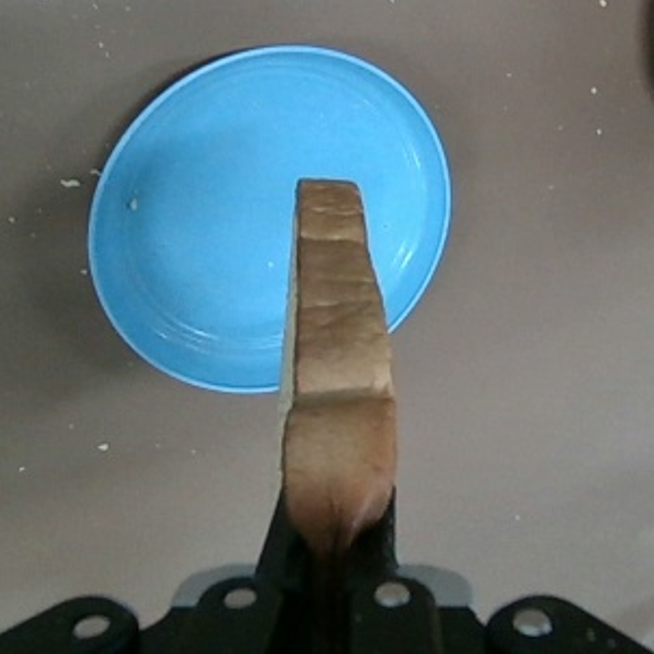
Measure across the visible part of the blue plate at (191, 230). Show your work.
Real size ≈ 19.6 cm
Opposite edges: (100, 300), (433, 127)
Apparent size = √((433 − 100)² + (300 − 127)²) = 375 px
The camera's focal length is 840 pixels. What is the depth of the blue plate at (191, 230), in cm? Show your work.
Depth = focal length × real size / apparent size = 840 × 19.6 / 375 = 43.9 cm
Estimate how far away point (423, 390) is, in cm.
55.8
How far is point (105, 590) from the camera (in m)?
0.512
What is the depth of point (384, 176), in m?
0.477
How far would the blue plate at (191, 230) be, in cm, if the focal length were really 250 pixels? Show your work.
Depth = focal length × real size / apparent size = 250 × 19.6 / 375 = 13.1 cm
